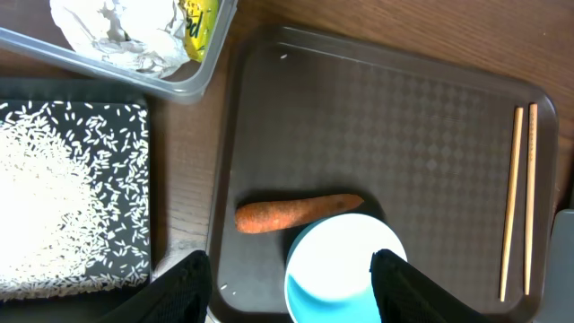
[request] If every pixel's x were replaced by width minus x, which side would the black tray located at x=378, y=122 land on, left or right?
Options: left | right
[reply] left
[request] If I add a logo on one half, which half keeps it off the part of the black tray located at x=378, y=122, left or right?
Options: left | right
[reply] left
